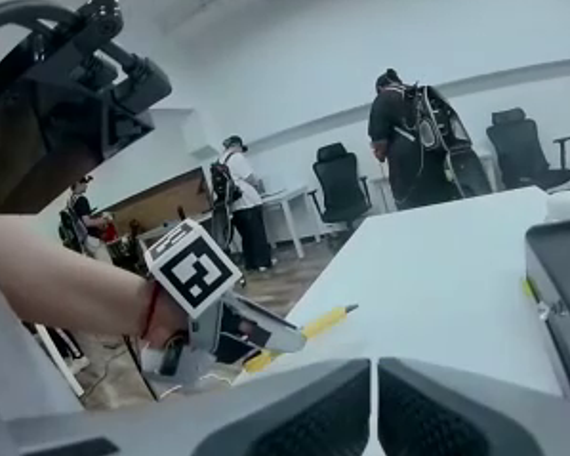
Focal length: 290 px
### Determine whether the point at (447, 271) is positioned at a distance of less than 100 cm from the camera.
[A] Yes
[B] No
[A]

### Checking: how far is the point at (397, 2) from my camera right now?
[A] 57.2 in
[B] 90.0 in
[B]

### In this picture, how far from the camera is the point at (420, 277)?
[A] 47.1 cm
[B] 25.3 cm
[A]

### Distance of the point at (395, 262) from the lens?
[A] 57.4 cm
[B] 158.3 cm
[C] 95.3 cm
[A]

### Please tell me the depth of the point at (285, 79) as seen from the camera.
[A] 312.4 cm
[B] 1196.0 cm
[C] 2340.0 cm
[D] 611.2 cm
[A]

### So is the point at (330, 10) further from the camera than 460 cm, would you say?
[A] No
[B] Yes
[A]

